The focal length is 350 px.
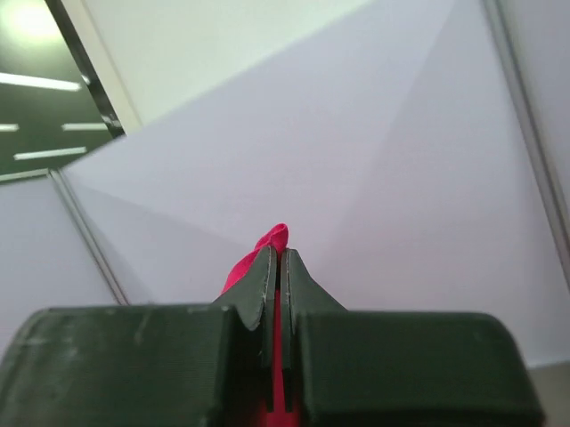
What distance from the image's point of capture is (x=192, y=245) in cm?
99.2

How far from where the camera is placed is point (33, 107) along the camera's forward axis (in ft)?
7.878

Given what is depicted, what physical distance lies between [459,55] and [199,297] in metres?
0.900

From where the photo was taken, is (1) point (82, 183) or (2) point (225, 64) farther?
(2) point (225, 64)

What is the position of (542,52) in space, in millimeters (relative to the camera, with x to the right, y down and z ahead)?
(463, -289, 624)

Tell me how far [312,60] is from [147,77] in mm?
839

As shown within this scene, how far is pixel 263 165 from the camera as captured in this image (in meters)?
0.876

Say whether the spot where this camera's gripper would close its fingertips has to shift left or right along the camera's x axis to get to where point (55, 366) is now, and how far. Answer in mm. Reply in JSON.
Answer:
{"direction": "left", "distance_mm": 18}

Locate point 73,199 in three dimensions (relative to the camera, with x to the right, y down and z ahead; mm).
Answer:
(-644, -40, 1046)

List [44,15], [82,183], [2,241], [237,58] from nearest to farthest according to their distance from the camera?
[2,241] < [82,183] < [237,58] < [44,15]

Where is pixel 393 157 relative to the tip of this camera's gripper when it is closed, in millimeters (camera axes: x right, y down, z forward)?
(247, -146, 648)

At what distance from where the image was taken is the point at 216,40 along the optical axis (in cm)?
123.4

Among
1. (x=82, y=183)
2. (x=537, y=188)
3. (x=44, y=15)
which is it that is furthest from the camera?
(x=44, y=15)

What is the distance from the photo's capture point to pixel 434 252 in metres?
0.837

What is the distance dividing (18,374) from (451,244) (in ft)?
2.936

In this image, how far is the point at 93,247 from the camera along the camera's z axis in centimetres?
106.3

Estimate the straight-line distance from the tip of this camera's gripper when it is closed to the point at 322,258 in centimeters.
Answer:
77.3

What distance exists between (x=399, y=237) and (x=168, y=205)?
62.2cm

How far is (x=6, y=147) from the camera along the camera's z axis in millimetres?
2487

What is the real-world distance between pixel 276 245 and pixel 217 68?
1.258 meters

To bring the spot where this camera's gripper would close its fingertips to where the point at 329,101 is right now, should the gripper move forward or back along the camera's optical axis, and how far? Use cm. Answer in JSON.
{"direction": "forward", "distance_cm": 64.2}

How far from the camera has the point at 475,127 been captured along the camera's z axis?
739 millimetres

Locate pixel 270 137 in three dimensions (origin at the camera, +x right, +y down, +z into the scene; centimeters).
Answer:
(-3.9, -18.4, 84.9)

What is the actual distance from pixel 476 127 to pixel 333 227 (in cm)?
38.6

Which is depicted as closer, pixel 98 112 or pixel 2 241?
pixel 2 241

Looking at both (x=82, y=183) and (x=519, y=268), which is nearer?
(x=519, y=268)

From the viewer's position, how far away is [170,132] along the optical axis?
2.972 feet
